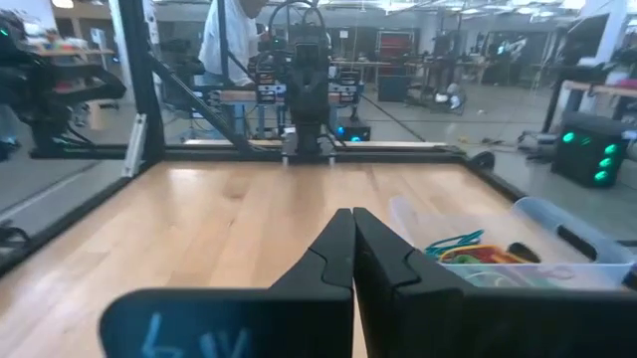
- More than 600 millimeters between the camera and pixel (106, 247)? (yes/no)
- no
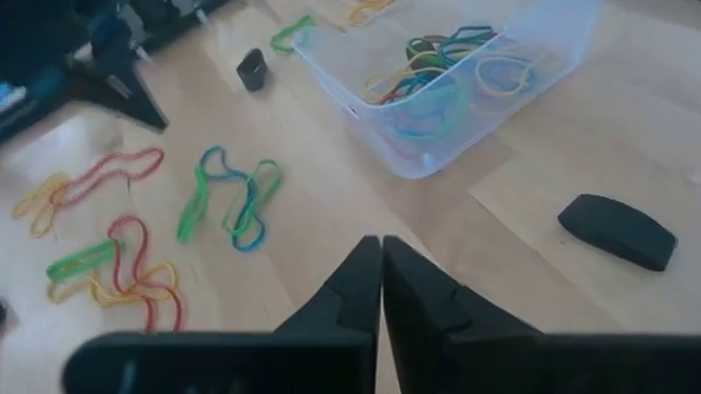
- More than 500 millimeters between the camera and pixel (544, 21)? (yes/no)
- no
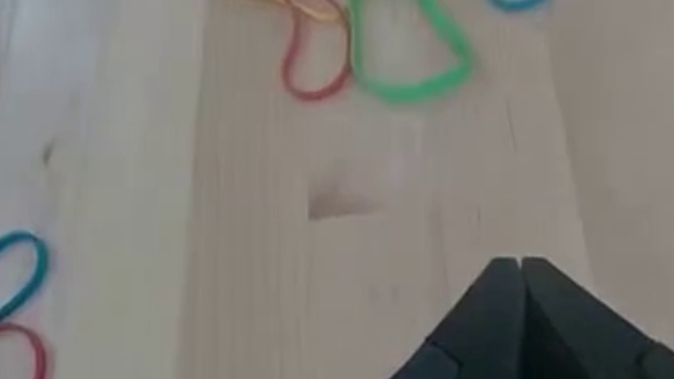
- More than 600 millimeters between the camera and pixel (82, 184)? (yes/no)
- no
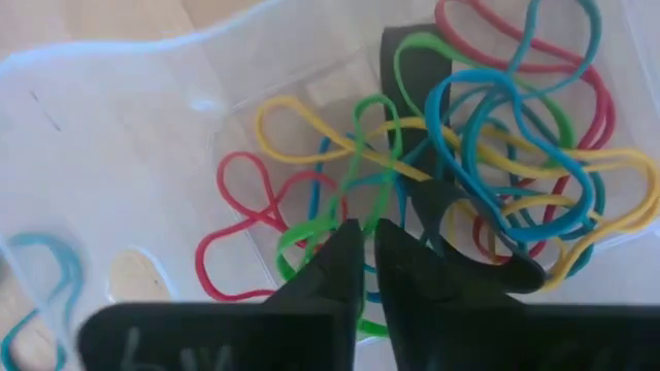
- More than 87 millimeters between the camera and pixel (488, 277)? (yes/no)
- yes
